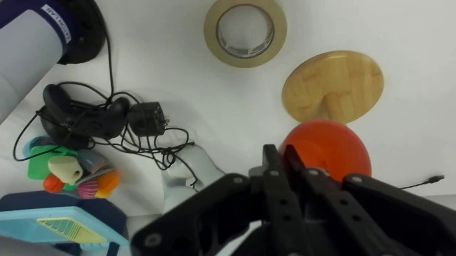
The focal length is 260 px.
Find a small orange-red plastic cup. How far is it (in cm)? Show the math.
Pixel: (331, 150)
Endpoints: (292, 131), (370, 166)
Size in pixels = √((370 − 292)² + (166 − 131)²) = 85 px
Actual size ≈ 5.7 cm
Distance = focal length × actual size / size in pixels = 260 × 5.7 / 85 = 17.4 cm
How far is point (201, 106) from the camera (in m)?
0.519
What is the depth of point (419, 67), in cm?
41.6
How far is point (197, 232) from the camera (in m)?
0.093
